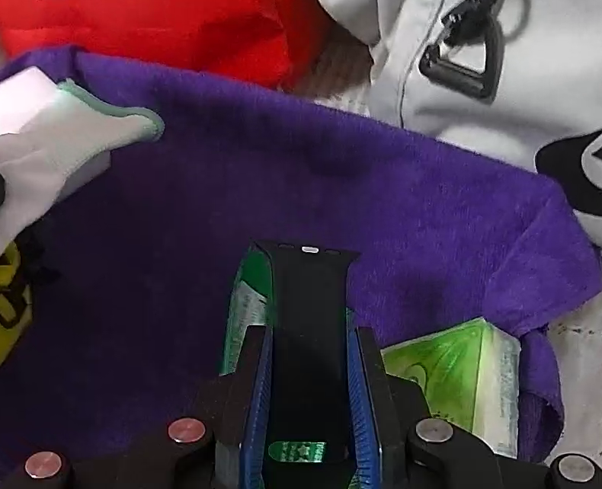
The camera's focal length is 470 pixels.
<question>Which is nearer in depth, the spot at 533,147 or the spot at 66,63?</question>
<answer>The spot at 533,147.</answer>
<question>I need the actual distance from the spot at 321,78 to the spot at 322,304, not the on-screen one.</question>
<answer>19.3cm.</answer>
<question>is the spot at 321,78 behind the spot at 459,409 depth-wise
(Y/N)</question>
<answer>Y.</answer>
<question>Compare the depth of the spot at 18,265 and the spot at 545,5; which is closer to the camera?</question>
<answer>The spot at 545,5.</answer>
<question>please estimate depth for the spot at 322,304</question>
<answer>13.2cm.</answer>
